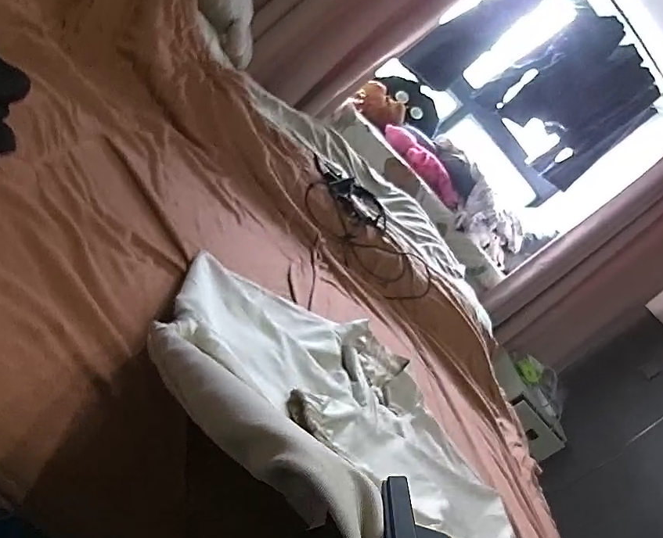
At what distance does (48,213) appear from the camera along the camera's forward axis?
43.3 cm

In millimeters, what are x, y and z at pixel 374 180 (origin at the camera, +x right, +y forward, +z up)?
(145, 1652, 311)

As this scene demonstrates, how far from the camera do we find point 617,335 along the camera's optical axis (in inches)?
85.51

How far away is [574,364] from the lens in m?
2.248

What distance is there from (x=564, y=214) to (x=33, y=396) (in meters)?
2.704

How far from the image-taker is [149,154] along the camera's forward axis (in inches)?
28.57

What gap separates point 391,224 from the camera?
5.006 ft

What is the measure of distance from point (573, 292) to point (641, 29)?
1599 mm

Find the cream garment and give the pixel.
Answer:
(283, 368)

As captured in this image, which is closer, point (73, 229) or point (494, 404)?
point (73, 229)

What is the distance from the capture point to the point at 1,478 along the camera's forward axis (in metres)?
0.232

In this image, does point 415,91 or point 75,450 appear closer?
point 75,450

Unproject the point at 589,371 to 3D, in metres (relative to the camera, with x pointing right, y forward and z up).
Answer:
(1.309, 2.156, -0.475)

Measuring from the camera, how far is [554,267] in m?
1.984

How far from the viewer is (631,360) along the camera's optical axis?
200.5 cm

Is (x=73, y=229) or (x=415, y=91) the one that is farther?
(x=415, y=91)

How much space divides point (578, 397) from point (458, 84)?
1.828m

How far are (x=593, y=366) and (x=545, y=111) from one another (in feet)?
4.306
